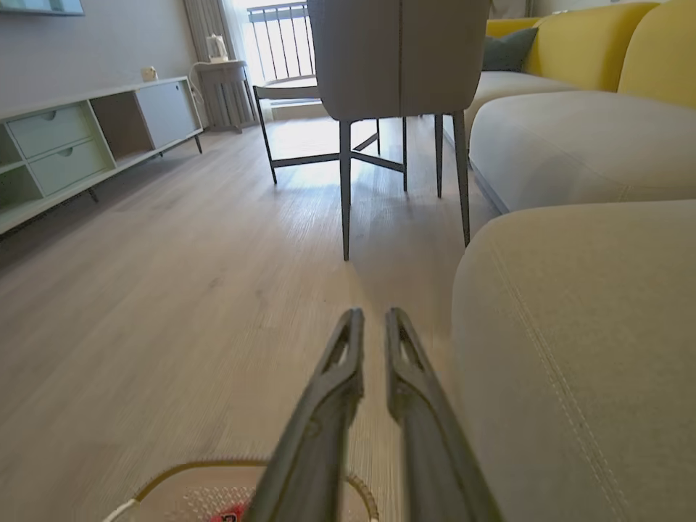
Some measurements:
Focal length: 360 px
camera-to-point x=595, y=160 distance ... 658 mm
measured distance point x=83, y=35 to point x=679, y=266 ... 2926 mm
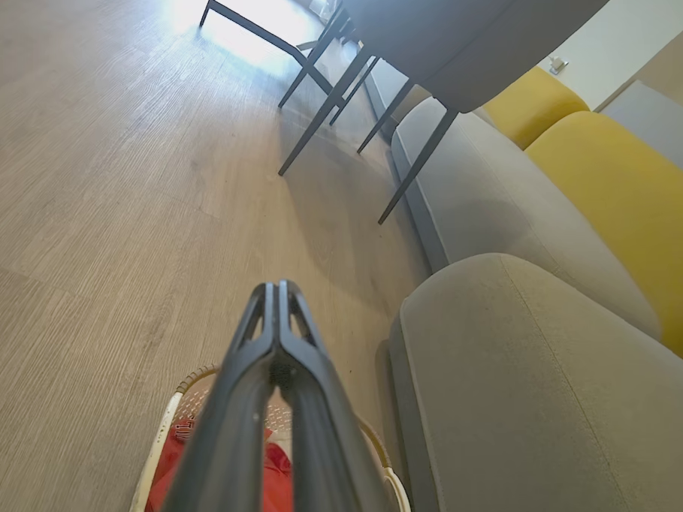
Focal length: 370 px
camera-to-point x=636, y=236 distance ... 1392 mm
measured distance point x=463, y=43 to point x=673, y=418 ... 805 mm
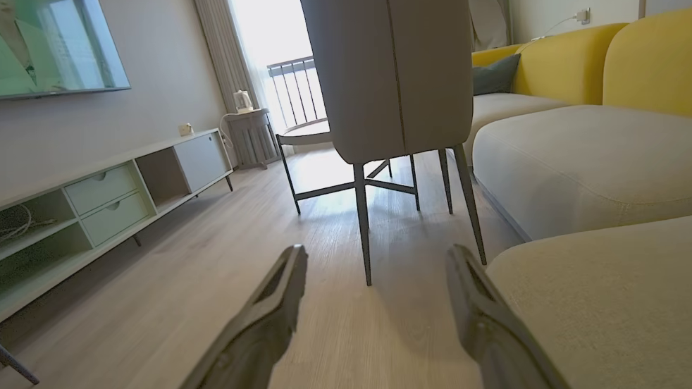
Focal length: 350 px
camera-to-point x=227, y=49 distance ... 3637 mm
measured distance point x=0, y=13 to point x=163, y=8 ... 1523 mm
